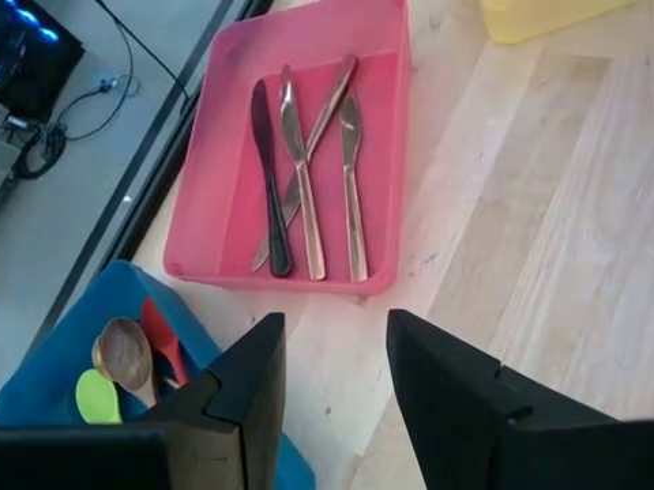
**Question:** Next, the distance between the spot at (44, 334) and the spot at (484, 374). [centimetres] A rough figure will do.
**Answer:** 194 cm.

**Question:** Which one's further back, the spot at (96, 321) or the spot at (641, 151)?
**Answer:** The spot at (96, 321).

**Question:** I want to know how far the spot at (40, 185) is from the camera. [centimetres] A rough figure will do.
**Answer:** 193 cm.

